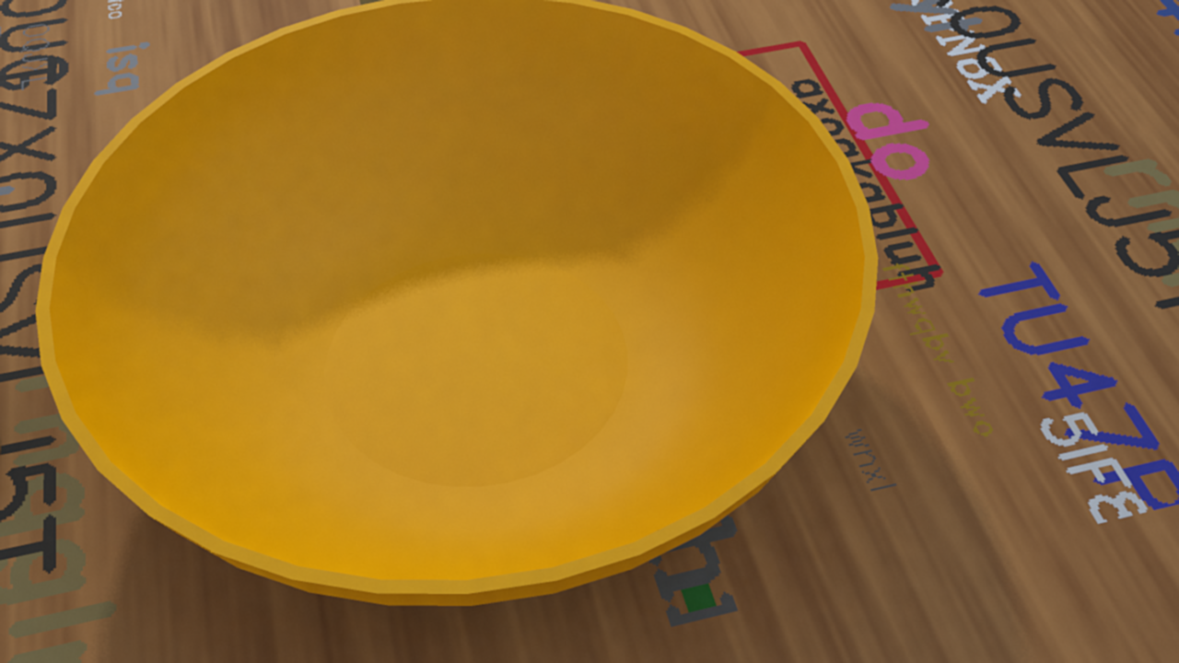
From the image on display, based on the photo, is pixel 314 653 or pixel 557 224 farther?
pixel 557 224

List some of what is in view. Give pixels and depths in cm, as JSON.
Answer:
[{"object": "bowl", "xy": [457, 297], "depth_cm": 36.8}]

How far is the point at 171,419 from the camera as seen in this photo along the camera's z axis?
319mm

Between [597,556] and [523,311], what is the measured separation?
0.12m

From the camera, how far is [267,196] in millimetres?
371

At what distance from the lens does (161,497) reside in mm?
283

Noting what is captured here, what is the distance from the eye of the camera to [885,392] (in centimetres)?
34.9

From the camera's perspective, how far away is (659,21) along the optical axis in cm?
37.0

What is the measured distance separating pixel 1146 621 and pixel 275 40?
26.4 cm

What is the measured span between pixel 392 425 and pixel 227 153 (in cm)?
9.1

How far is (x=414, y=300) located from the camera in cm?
36.7

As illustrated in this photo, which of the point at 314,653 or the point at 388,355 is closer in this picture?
the point at 314,653

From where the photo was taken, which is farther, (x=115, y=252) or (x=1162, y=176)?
(x=1162, y=176)

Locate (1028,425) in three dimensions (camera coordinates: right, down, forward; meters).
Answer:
(0.111, 0.024, 0.342)

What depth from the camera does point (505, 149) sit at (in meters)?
0.39

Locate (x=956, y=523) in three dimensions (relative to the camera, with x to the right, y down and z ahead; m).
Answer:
(0.088, 0.046, 0.323)

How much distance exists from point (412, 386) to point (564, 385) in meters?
0.04

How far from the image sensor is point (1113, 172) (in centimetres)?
40.3
